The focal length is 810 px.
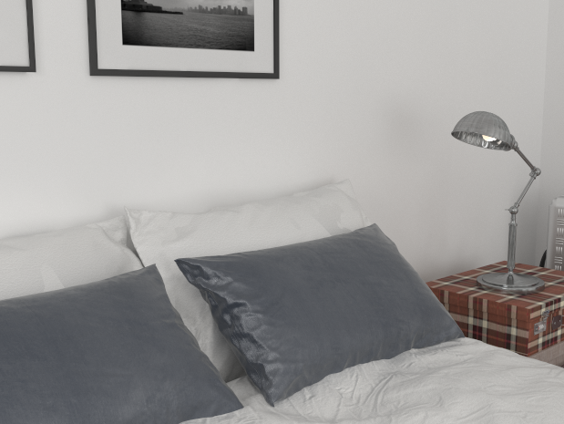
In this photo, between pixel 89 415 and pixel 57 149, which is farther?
pixel 57 149

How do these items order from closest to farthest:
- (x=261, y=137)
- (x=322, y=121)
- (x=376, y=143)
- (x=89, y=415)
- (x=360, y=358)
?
1. (x=89, y=415)
2. (x=360, y=358)
3. (x=261, y=137)
4. (x=322, y=121)
5. (x=376, y=143)

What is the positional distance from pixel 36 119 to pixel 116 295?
621mm

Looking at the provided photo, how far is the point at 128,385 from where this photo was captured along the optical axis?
177 cm

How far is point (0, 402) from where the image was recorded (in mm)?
1604

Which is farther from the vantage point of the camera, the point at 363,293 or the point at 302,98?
the point at 302,98

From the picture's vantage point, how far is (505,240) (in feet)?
13.2

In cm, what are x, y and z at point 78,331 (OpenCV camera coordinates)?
(-44, 26, 181)

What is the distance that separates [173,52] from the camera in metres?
2.54

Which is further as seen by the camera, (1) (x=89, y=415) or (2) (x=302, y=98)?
(2) (x=302, y=98)

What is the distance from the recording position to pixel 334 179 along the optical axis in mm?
3108

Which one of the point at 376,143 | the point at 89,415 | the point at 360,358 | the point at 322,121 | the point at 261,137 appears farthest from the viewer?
the point at 376,143

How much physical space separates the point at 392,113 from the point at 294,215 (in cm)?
91

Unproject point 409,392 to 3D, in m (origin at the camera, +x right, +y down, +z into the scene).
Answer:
(0.33, 0.47, 2.07)

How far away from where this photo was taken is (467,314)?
3.06 m

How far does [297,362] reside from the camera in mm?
2073

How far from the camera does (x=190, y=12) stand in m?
2.56

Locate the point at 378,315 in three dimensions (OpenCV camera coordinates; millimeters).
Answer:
(278, 299, 2304)

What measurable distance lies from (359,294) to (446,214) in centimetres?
144

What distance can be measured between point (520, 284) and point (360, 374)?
3.72 ft

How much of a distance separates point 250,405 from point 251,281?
355mm

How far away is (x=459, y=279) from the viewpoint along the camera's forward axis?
3294 mm

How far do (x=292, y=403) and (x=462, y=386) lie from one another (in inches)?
17.4
